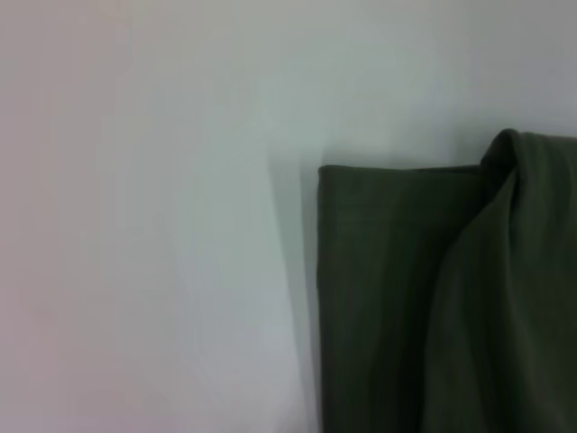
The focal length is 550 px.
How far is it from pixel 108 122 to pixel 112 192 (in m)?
0.024

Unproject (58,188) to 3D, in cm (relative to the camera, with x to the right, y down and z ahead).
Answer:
(-7.3, -1.0, 18.1)

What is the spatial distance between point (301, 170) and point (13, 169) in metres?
0.097

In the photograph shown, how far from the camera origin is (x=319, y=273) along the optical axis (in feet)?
0.637

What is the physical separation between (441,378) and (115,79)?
0.152 meters

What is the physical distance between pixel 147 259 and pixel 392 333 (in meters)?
0.088

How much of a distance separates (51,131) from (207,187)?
0.054m

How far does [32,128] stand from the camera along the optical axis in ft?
0.599

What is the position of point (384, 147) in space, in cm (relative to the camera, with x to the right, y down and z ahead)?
(3.9, -2.8, 21.0)

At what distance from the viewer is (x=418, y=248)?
19.9cm

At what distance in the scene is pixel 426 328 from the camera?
19.5 centimetres

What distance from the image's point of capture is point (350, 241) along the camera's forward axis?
195mm

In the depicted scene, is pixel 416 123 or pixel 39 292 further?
pixel 416 123

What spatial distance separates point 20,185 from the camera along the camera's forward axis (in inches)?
7.05

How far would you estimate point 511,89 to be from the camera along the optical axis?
223mm

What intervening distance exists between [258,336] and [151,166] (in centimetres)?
6.9

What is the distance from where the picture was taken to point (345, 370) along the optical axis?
188 millimetres

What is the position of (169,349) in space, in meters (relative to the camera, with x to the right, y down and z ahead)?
(-0.037, 0.042, 0.180)

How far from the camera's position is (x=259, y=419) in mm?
182
